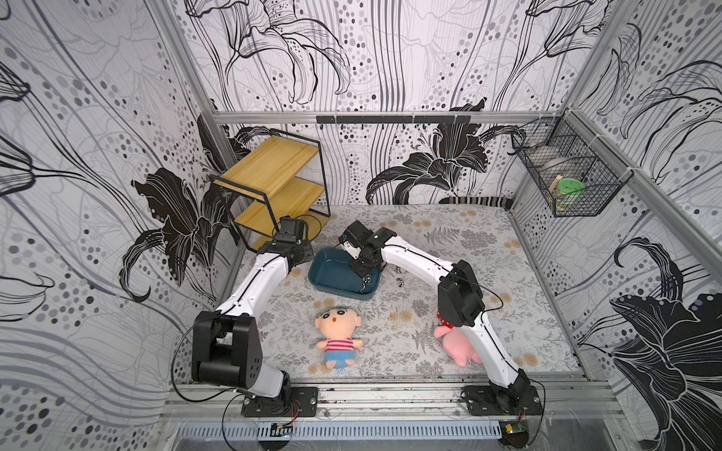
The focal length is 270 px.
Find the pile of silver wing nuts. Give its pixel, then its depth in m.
(366, 280), 0.987 m
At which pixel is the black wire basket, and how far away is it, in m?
(577, 175), 0.828 m
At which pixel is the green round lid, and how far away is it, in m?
(566, 185), 0.814 m
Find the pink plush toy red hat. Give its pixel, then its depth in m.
(457, 342), 0.781 m
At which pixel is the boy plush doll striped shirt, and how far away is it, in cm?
(338, 324), 81.6 cm
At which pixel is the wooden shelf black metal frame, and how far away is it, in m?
(272, 181), 0.827 m
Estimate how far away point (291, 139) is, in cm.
95.2
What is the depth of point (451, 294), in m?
0.57
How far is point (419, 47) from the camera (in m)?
0.80
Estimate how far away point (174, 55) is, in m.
0.77
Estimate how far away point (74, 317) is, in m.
0.52
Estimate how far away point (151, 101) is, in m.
0.69
